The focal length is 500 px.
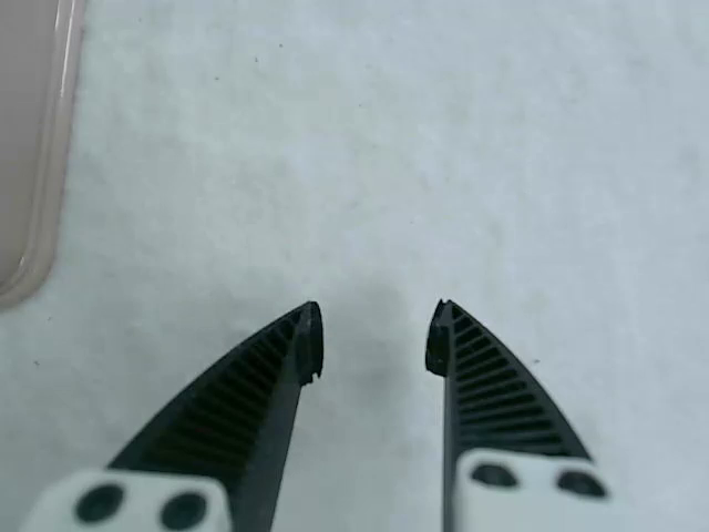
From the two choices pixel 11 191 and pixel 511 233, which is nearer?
pixel 11 191

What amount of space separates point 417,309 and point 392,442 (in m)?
0.056

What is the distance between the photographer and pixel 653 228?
0.231m

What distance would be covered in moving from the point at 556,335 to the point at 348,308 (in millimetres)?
94

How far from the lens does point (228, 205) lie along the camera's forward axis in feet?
0.687

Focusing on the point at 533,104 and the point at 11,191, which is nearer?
the point at 11,191

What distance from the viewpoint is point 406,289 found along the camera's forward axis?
216mm

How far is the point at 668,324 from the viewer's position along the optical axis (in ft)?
0.751

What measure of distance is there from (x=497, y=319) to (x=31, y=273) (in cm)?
18.6

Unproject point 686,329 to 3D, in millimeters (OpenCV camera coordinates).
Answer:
(146, 29, 230)

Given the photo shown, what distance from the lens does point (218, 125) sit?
0.693 feet

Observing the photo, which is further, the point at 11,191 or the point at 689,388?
the point at 689,388

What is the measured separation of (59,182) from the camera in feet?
0.625

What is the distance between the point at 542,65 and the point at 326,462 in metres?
0.202

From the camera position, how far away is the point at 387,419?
0.210 m

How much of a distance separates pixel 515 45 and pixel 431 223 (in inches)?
3.69

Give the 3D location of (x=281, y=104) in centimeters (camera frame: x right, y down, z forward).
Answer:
(-3.7, -6.9, 21.4)

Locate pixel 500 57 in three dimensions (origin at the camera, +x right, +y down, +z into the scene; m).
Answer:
(0.061, -0.097, 0.232)

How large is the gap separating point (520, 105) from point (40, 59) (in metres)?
0.195

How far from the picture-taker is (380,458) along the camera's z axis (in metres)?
0.208

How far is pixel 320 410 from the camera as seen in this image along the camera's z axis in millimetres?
208
